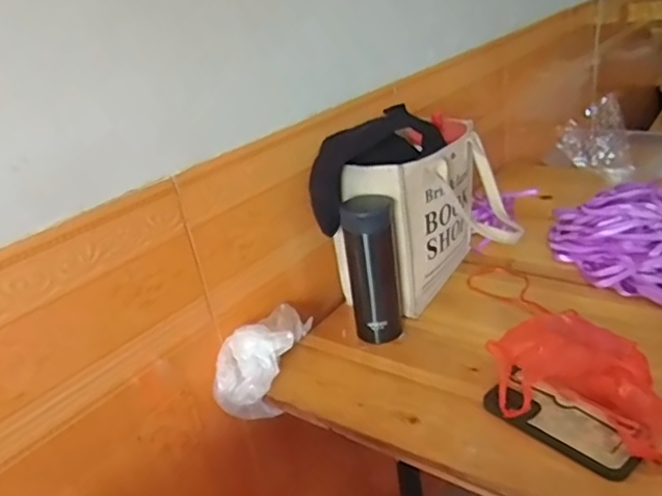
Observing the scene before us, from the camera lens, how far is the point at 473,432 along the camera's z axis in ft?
1.995

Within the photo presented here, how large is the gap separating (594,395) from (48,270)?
1.842ft

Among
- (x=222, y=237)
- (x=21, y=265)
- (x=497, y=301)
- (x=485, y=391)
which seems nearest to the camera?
(x=21, y=265)

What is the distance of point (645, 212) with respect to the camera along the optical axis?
84.4cm

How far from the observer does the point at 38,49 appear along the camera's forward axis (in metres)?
0.554

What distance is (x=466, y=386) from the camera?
2.224ft

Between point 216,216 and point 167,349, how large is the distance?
167 millimetres

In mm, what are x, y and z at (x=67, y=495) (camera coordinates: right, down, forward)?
(-271, 255, 614)

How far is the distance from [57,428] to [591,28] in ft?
6.237

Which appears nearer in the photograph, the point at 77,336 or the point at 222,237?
the point at 77,336

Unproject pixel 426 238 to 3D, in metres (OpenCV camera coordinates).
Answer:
(0.134, -0.013, 0.804)

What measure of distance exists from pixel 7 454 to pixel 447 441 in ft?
1.392

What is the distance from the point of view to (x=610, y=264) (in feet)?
2.714

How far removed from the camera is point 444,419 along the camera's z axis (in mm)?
635

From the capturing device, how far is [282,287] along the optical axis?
90.5 cm

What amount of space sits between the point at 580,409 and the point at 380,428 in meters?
0.214

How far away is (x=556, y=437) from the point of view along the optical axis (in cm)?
57.1

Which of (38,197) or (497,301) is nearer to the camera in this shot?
(38,197)

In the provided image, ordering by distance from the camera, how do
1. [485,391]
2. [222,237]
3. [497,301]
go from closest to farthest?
[485,391], [222,237], [497,301]

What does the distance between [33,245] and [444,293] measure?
1.819 feet

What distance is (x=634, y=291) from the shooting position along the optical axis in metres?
0.791

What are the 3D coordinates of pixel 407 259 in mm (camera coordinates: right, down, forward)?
(105, 16, 782)

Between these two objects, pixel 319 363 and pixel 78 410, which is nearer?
pixel 78 410
